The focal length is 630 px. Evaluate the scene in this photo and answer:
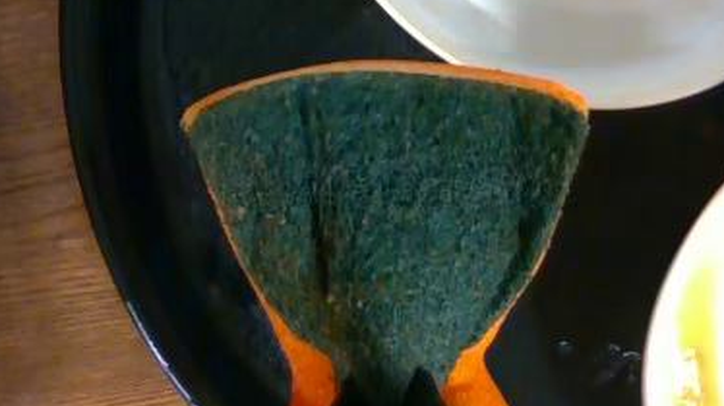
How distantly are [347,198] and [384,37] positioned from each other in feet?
0.395

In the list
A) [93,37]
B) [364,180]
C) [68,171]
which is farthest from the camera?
[68,171]

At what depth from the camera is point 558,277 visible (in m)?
0.209

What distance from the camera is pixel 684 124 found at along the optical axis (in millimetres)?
210

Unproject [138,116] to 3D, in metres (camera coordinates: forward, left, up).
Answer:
(0.187, 0.065, 0.025)

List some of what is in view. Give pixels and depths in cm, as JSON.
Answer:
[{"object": "round tray", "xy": [132, 155], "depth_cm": 18.5}]

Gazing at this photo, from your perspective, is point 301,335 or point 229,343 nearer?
point 301,335

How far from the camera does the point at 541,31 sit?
19.8cm

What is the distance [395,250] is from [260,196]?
0.069 ft

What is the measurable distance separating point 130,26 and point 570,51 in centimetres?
13.5

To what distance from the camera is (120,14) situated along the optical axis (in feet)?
0.594

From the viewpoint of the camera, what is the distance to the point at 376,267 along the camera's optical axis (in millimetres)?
89

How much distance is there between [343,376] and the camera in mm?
89

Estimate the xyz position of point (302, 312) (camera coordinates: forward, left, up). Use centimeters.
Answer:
(9.1, 0.8, -1.6)

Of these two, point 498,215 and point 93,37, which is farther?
point 93,37

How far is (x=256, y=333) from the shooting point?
199mm

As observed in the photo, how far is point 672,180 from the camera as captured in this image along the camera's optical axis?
0.211 meters

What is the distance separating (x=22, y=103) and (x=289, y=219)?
0.141 metres
